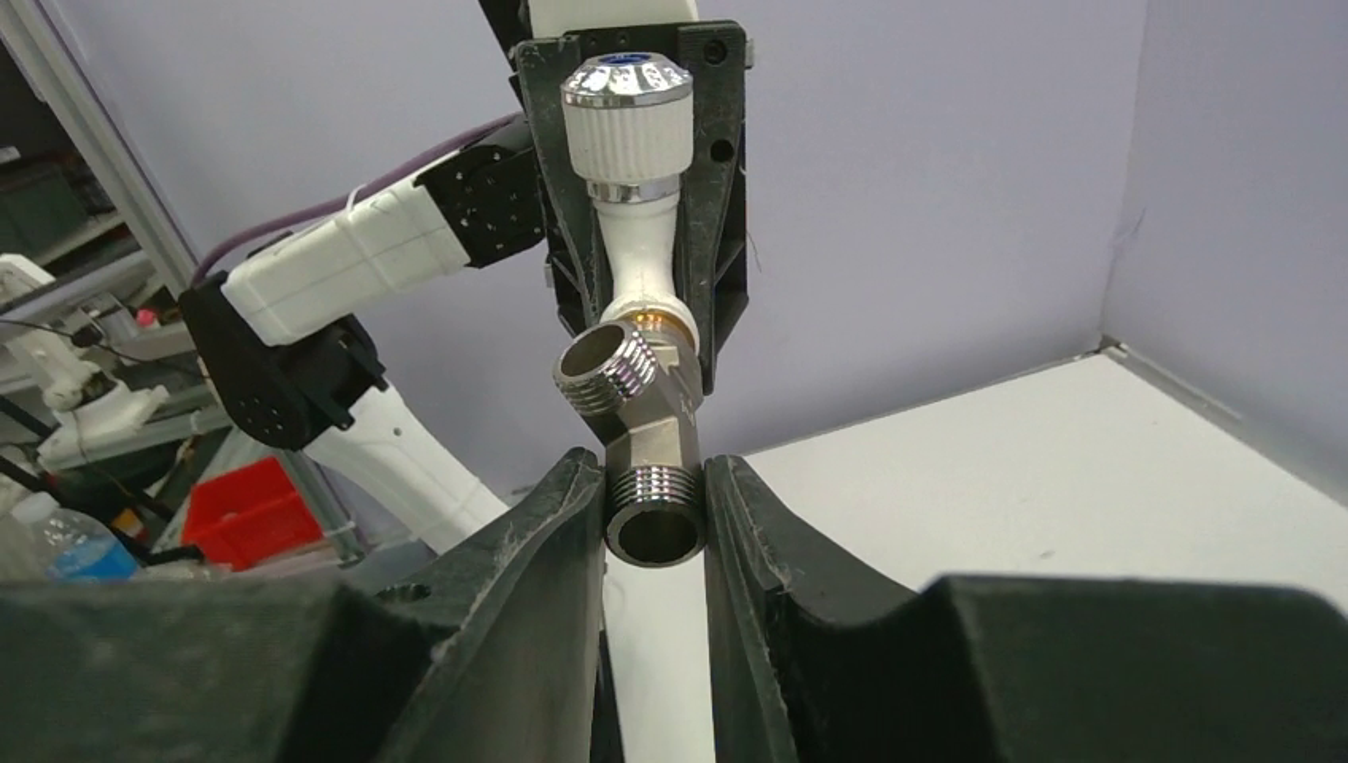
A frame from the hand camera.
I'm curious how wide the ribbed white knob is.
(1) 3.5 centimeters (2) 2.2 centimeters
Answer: 1
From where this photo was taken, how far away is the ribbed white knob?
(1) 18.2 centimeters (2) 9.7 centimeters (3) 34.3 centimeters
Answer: 1
